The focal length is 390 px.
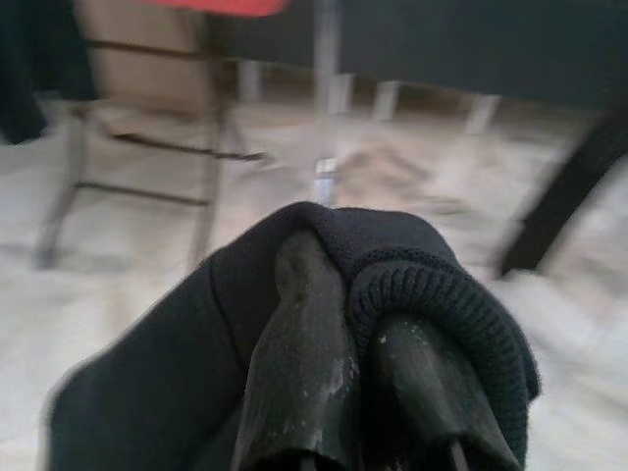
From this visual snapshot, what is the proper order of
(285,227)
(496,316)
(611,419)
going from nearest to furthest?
1. (496,316)
2. (285,227)
3. (611,419)

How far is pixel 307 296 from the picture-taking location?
0.06m

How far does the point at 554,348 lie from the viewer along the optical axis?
91.6 cm

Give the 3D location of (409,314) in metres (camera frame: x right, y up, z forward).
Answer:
(0.016, -0.012, 0.064)

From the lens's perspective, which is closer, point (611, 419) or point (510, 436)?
point (510, 436)

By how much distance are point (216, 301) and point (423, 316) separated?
0.07m

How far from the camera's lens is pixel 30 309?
886 millimetres

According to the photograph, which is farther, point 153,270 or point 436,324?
point 153,270

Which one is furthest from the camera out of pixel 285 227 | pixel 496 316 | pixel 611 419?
pixel 611 419

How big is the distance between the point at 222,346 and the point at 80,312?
93.2 centimetres

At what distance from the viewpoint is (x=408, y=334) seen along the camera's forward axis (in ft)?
0.20

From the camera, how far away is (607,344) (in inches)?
36.71

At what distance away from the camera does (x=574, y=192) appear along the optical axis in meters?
0.89

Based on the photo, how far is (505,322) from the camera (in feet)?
0.21

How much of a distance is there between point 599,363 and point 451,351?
1.09m

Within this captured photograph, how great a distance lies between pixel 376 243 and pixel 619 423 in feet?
3.46

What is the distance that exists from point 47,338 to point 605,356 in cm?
127.3

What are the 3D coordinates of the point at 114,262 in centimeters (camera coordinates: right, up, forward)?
(-50.5, -5.9, 98.9)

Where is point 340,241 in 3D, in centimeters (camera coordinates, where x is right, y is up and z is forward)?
(0.5, -0.1, 7.9)

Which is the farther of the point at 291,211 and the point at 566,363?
the point at 566,363

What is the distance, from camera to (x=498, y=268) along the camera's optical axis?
1.06 m

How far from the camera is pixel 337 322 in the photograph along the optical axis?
0.06 m

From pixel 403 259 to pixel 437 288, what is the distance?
0.01 metres
